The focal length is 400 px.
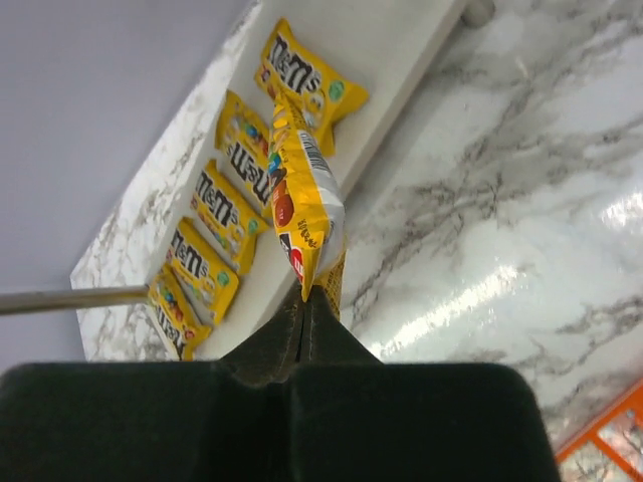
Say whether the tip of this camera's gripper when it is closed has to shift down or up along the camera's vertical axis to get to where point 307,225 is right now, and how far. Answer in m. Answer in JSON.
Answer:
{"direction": "up", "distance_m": 0.025}

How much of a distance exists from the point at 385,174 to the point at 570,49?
0.17 meters

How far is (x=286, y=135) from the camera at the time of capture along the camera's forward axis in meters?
0.16

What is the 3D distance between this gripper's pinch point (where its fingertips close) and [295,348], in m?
0.06

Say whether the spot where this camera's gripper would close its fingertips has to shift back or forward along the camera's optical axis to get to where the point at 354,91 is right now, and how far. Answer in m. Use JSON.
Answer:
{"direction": "forward", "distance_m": 0.144}

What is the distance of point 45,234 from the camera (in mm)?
757

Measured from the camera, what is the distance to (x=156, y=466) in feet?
0.10

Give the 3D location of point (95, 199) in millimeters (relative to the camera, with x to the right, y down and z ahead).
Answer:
(-426, -82, 730)

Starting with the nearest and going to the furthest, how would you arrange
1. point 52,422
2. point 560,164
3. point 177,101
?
point 52,422 < point 560,164 < point 177,101

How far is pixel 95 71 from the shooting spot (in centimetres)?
51.4

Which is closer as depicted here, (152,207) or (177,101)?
(177,101)

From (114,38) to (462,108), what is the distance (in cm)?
43.5

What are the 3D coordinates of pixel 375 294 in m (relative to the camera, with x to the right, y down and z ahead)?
(0.048, 0.049, 0.376)

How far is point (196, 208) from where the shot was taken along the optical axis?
1.367 ft

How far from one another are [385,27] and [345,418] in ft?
1.06

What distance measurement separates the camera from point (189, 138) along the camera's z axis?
0.59m

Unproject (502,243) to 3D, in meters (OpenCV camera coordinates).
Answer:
(0.138, 0.000, 0.303)

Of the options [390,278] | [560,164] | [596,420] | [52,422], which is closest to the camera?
[52,422]

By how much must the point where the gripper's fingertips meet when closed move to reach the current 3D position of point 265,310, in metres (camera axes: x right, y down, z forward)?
(-0.050, 0.045, 0.230)

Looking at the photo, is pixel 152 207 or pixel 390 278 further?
pixel 152 207

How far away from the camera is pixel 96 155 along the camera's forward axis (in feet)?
2.10

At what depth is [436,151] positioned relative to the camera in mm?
338

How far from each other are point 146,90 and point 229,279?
354 millimetres

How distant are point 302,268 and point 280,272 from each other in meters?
0.24

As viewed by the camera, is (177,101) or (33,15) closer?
(33,15)

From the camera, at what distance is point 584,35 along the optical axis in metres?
0.27

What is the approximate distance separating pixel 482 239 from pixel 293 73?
204 mm
